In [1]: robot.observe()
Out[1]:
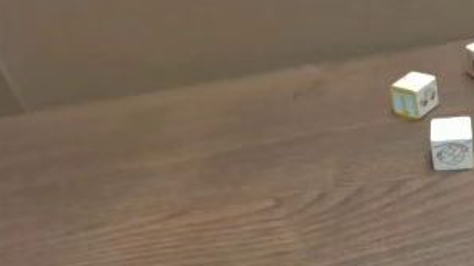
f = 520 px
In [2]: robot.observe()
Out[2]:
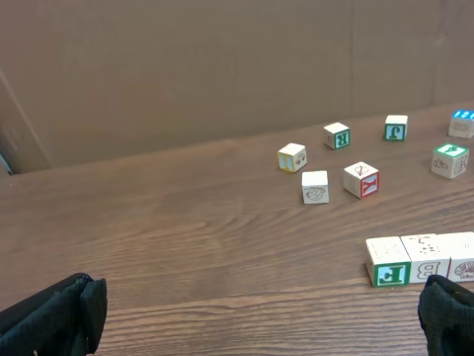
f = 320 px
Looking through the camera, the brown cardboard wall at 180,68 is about 57.7 cm away.
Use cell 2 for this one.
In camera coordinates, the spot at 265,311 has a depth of 27.8 cm.
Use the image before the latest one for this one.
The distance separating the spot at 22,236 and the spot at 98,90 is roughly 28.9 cm.
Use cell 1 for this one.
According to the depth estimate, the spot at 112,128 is 61.4 cm from the camera.
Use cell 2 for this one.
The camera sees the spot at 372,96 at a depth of 57.6 cm.
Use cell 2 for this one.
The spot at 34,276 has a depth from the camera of 38.4 cm.
